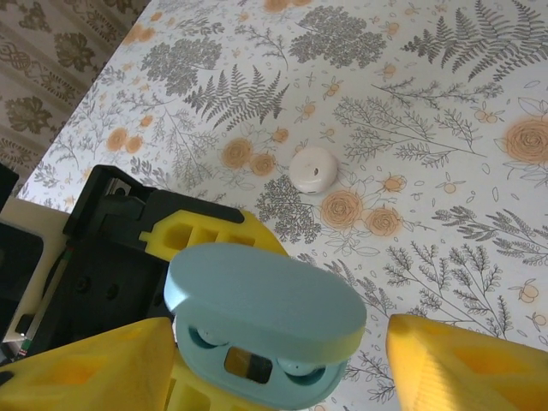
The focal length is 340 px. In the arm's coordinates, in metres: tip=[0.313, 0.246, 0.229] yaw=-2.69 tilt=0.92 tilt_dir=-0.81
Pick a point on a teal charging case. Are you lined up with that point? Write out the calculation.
Teal charging case: at (265, 317)
Spot straight below the gripper: (280, 332)
Error right in the picture ≈ 0.002 m
Error up in the picture ≈ 0.002 m
Picture right, in the arm's axes = (cos(yaw), sin(yaw)) = (cos(-2.69), sin(-2.69)) = (-0.900, -0.436)
Picture up, in the arm's axes = (-sin(yaw), cos(yaw)) = (0.436, -0.900)
Move = error right * picture right + error up * picture up = 0.002 * (-0.900, -0.436) + 0.002 * (0.436, -0.900) = (-0.001, -0.003) m
New position = tip + move = (0.313, 0.246) + (-0.001, -0.003) = (0.312, 0.243) m
Distance to move = sqrt((-0.001)^2 + (-0.003)^2) = 0.003 m
Lined up (within 0.02 m)? 0.003 < 0.02, so yes
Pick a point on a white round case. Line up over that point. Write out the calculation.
White round case: at (312, 169)
Spot straight below the gripper: (280, 332)
Error right in the picture ≈ -0.035 m (measured in the arm's xy plane; from this camera angle, the point appears right of the landing spot)
Error up in the picture ≈ 0.161 m
Picture right, in the arm's axes = (cos(yaw), sin(yaw)) = (cos(-2.69), sin(-2.69)) = (-0.900, -0.436)
Picture up, in the arm's axes = (-sin(yaw), cos(yaw)) = (0.436, -0.900)
Move = error right * picture right + error up * picture up = -0.035 * (-0.900, -0.436) + 0.161 * (0.436, -0.900) = (0.102, -0.130) m
New position = tip + move = (0.313, 0.246) + (0.102, -0.130) = (0.415, 0.116) m
Distance to move = sqrt(0.102^2 + (-0.130)^2) = 0.165 m
Lined up before the move (within 0.02 m)? 0.165 >= 0.02, so no
